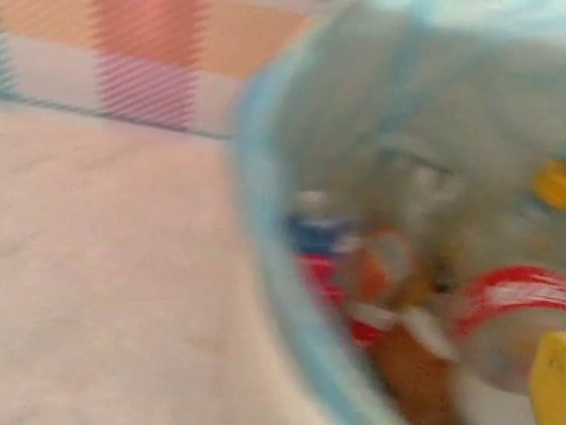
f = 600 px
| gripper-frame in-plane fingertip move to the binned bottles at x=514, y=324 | Right by 4.2 in / down by 4.0 in |
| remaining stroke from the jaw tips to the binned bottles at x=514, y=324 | 4.6 in |
